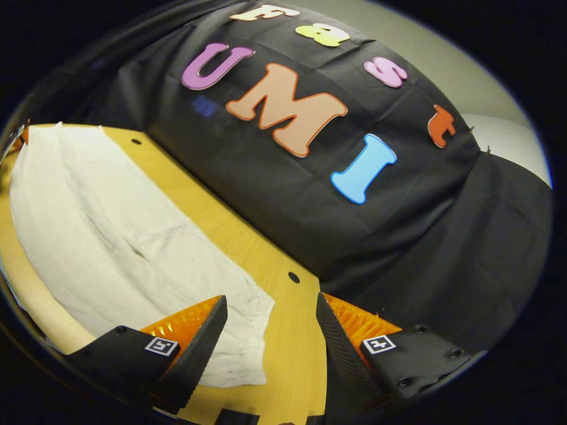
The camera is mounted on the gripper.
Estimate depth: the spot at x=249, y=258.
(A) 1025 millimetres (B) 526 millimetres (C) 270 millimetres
(B)

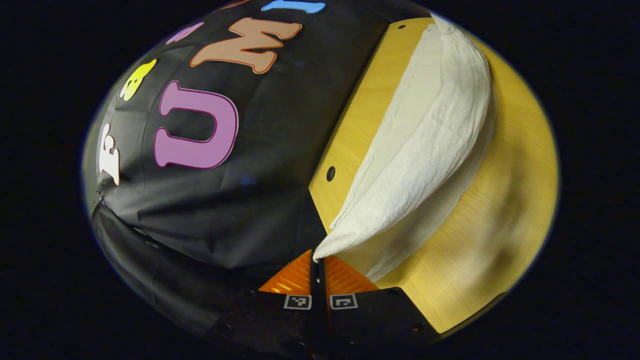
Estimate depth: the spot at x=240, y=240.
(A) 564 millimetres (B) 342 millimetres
(A)

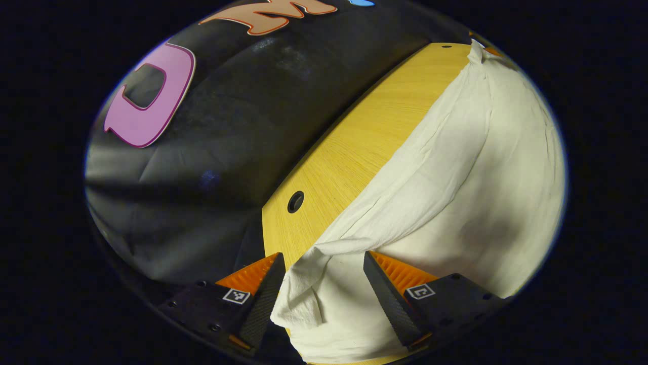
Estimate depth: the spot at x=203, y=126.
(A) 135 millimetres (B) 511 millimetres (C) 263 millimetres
(C)

